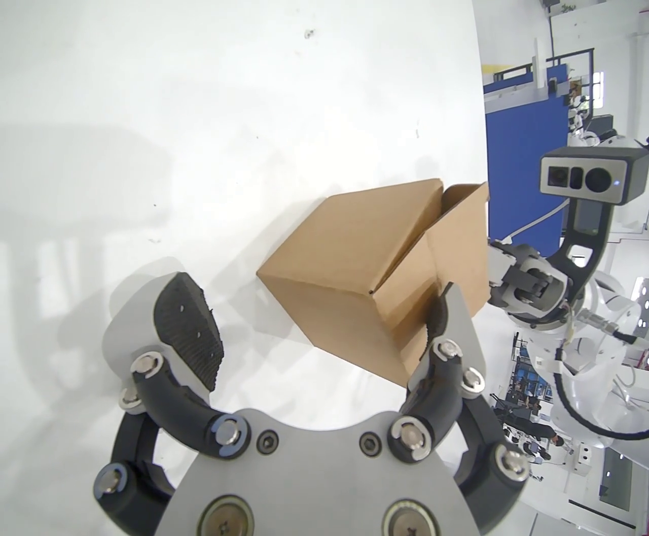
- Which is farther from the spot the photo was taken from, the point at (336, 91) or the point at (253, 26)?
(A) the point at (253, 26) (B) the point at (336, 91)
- B
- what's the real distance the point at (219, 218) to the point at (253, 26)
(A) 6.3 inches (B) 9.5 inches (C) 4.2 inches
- C
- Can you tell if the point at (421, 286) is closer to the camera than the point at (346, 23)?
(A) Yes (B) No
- A
